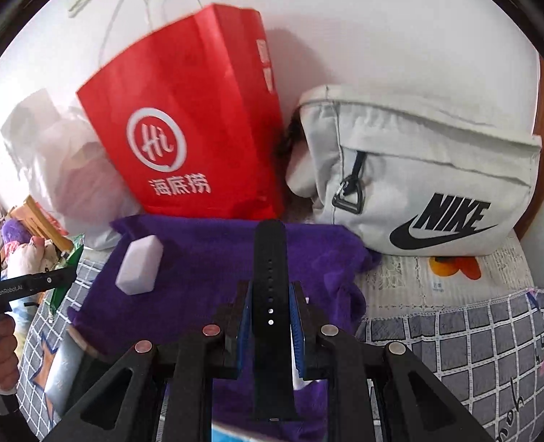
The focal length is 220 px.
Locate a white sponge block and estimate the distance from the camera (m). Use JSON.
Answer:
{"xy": [140, 265], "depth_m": 0.246}

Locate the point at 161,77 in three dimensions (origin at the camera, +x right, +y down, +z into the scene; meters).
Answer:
(-0.104, -0.137, 0.160)

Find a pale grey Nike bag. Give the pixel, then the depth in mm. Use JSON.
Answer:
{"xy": [421, 187], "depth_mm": 171}

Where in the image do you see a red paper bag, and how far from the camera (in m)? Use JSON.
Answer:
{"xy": [194, 130], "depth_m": 0.199}

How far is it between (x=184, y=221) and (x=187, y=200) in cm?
3.6

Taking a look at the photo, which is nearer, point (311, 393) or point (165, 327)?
point (311, 393)

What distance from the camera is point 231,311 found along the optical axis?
8.6cm

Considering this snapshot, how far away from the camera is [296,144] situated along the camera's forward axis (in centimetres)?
26.7

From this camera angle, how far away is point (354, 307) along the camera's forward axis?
0.181 metres

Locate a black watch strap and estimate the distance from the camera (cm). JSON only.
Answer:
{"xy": [270, 292], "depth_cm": 10.9}

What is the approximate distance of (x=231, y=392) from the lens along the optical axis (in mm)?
159

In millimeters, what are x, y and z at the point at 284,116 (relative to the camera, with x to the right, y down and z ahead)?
(17, -140, 276)

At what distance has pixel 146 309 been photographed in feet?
0.769

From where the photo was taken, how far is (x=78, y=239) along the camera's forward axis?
0.190 meters

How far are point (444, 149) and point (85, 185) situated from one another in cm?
46.7

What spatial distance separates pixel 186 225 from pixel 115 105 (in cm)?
18.9

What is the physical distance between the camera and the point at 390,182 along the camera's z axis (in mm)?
184

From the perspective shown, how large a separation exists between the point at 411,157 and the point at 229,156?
175 mm

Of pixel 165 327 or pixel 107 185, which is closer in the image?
pixel 165 327

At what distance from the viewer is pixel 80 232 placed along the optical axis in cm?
27.8

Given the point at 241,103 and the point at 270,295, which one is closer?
the point at 270,295
